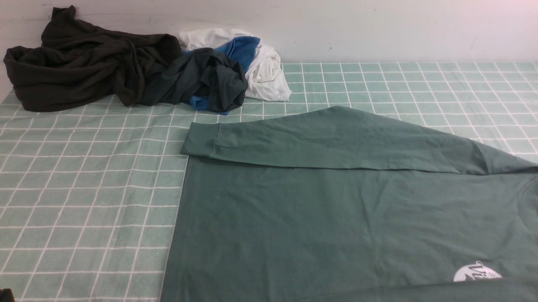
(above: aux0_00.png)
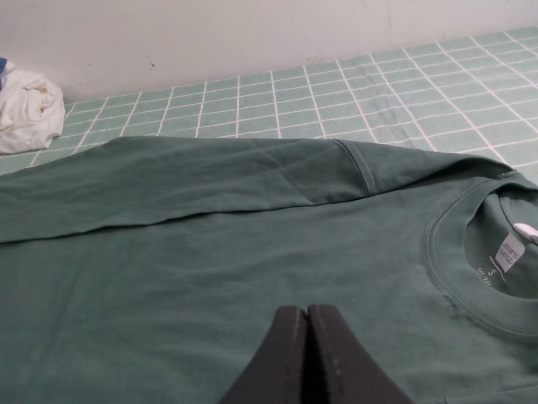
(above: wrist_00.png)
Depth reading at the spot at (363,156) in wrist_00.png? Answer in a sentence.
I'd estimate 17.1 in.
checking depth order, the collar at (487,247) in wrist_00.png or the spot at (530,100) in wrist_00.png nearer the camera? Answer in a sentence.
The collar at (487,247) in wrist_00.png sits closer.
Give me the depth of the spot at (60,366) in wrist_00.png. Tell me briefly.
12.6 in or so.
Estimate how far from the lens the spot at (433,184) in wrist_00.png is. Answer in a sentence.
It's roughly 16.5 in from the lens.
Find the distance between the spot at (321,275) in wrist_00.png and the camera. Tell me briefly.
13.8 in or so.
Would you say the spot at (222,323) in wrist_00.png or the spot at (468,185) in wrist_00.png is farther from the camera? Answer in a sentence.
The spot at (468,185) in wrist_00.png sits farther back.
